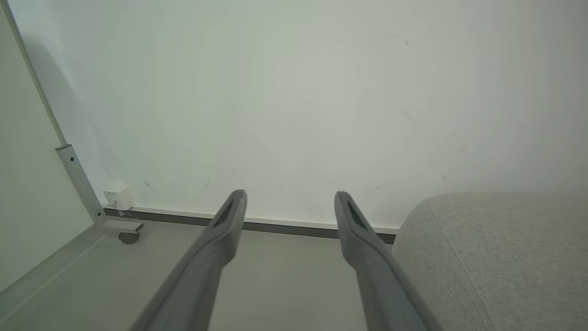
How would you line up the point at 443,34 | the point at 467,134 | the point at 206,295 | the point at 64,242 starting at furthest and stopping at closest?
1. the point at 64,242
2. the point at 467,134
3. the point at 443,34
4. the point at 206,295

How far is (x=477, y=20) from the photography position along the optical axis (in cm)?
44.6

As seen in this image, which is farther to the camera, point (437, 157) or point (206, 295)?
point (437, 157)

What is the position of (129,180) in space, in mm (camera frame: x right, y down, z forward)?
(-644, -11, 876)

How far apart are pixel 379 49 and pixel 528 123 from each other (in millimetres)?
400

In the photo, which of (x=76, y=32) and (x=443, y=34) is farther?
(x=76, y=32)

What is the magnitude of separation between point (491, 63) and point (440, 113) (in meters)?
0.140

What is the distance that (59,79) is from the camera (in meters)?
0.725

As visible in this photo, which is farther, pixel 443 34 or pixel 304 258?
pixel 304 258

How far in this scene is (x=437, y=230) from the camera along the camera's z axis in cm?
35.5

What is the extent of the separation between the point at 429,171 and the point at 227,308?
663 mm

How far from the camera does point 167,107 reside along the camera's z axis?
693mm

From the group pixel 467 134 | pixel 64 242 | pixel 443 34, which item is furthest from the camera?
pixel 64 242

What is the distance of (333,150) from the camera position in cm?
65.0

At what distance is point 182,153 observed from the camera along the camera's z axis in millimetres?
762

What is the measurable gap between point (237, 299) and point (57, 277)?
624 millimetres

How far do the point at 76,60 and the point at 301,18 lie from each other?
72.8 cm

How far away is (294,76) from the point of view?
577 mm

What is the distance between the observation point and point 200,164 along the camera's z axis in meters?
0.769

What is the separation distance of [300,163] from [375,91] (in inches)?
11.15

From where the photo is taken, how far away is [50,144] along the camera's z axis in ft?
2.172

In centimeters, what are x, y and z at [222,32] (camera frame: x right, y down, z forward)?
(-18.0, -38.3, 56.3)

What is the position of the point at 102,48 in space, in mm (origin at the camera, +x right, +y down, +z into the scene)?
(-568, -403, 644)
